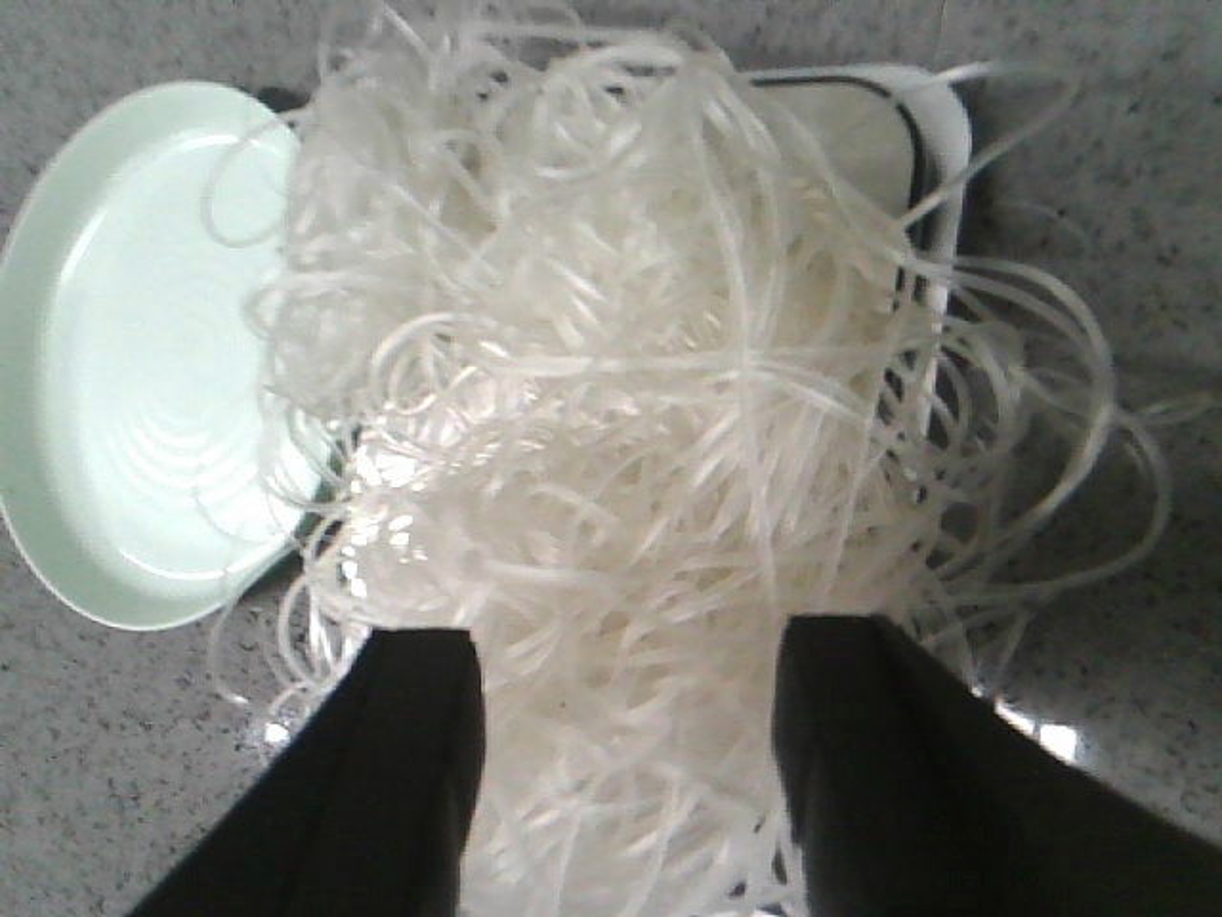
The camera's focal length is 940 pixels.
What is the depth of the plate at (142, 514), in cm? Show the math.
Physical size ≈ 18.3 cm
Edges: (145, 91), (151, 627)
Size in pixels = sqrt((151 - 145)^2 + (627 - 91)^2) = 536 px
Depth = focal length * physical size / size in pixels = 940 * 18.3 / 536 = 32.1 cm
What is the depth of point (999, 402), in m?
0.22
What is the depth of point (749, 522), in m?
0.17
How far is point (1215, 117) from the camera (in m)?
0.20
